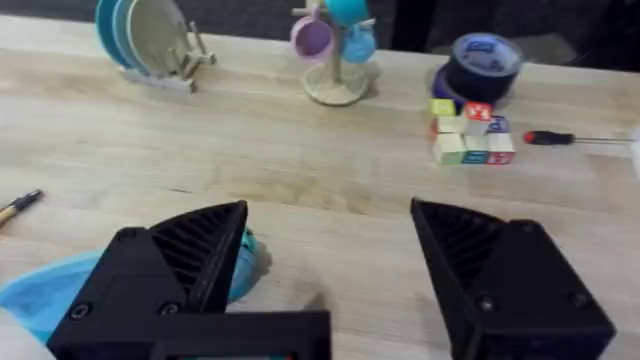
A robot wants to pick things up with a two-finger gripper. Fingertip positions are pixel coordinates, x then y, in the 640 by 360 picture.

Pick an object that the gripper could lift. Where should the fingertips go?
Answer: [[543, 129], [548, 154]]

